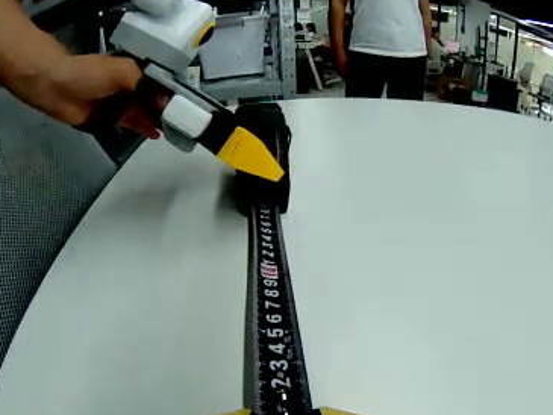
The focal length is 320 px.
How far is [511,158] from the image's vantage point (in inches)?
15.42

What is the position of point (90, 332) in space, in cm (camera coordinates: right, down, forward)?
(-12.6, 7.8, 17.6)

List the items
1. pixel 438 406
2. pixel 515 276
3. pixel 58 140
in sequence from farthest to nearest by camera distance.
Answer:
pixel 58 140 → pixel 515 276 → pixel 438 406

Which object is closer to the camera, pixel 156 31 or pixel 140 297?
pixel 140 297

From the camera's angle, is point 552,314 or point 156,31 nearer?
point 552,314

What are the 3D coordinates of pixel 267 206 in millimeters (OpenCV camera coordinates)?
(-7, -1, 259)

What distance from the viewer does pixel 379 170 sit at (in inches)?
13.60

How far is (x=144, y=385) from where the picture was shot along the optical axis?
144 millimetres

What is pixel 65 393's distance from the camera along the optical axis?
13.5 cm

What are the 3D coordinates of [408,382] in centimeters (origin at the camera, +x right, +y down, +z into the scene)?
(6.8, 8.8, 13.7)

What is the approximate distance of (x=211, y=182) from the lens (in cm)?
34.1

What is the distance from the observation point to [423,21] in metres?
1.16

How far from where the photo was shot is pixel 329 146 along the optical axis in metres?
0.41

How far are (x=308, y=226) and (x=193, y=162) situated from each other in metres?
0.20

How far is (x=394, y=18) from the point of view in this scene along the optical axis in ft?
3.59

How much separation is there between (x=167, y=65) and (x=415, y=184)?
26.5 cm

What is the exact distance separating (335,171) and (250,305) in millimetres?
212

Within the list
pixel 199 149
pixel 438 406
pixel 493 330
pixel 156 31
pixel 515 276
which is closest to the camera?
pixel 438 406

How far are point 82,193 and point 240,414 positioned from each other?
14.46 inches

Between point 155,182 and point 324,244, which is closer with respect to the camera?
point 324,244

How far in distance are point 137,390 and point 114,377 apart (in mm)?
19

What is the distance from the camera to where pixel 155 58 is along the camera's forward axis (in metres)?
0.24

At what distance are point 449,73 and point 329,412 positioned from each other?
17.456 feet
